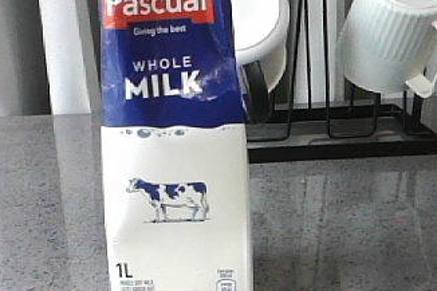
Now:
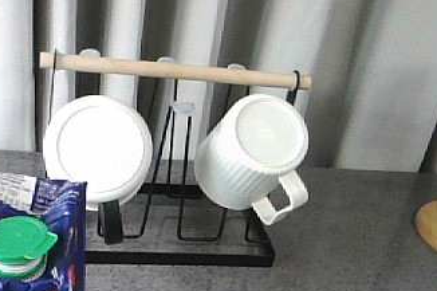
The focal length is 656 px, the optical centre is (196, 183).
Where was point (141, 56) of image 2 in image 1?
out of view
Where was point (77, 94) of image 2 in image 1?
hidden
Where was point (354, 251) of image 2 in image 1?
out of view
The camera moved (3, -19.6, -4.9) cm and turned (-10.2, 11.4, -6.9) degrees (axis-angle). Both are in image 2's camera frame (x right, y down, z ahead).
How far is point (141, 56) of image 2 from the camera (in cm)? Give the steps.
Match in image 1: out of view, so can't triangulate
Depth ≈ 74.9 cm
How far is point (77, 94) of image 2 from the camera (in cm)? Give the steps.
Match in image 1: hidden, so can't triangulate
Depth ≈ 74.0 cm
